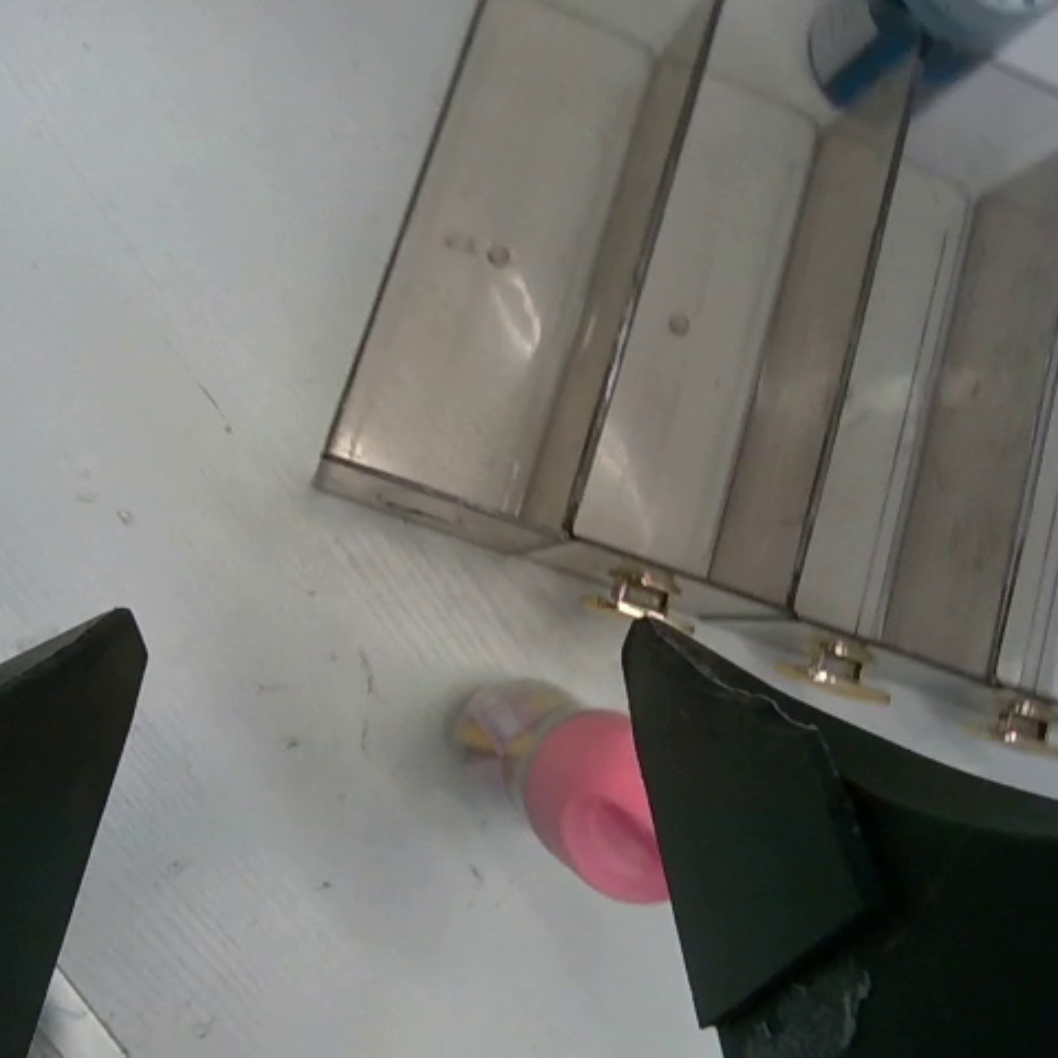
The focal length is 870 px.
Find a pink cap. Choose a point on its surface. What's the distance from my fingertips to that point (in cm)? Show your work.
Where the fingertips would meet: at (380, 638), depth ≈ 14.9 cm
Pink cap: at (585, 794), depth ≈ 19.5 cm
Ahead = object depth − fingertip depth = 19.5 − 14.9 = 4.6 cm
Right of the fingertips ≈ 4.4 cm
Down from the fingertips ≈ 4.1 cm
Straight-line distance = √(ahead² + right² + down²) = √(4.6² + 4.4² + 4.1²) = 7.6 cm
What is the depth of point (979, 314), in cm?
35.5
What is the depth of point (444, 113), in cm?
33.8
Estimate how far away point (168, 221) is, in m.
0.317
